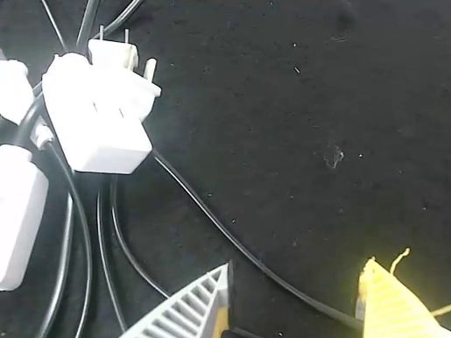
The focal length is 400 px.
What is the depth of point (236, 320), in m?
0.175
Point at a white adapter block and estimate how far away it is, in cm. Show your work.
Position in the image: (24, 184)
Endpoints: (24, 149), (24, 274)
Size in the image = 274 - 149 = 125 px
Actual size ~ 5.2 cm
Depth = focal length * actual size / size in the image = 400 * 5.2 / 125 = 16.6 cm
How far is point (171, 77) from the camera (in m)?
0.226
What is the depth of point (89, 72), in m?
0.179
